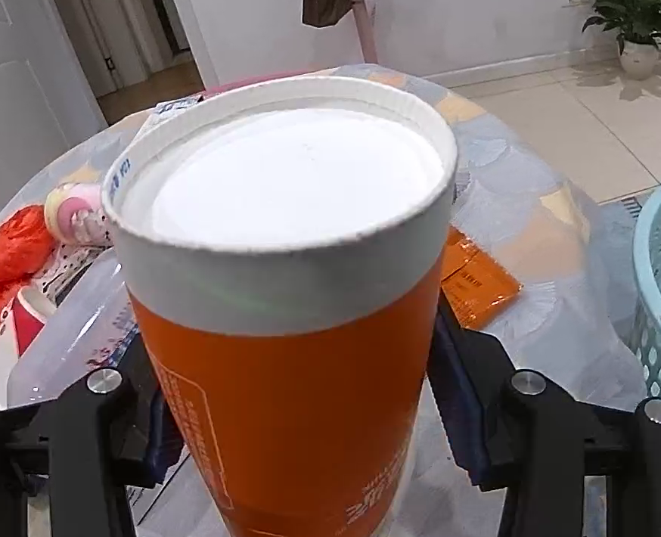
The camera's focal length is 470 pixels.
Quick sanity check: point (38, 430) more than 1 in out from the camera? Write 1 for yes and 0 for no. 1
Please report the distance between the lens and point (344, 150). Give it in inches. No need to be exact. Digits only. 3
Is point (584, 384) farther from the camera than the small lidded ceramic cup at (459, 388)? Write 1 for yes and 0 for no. not in view
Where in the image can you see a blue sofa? not in view
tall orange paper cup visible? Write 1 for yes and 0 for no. 1
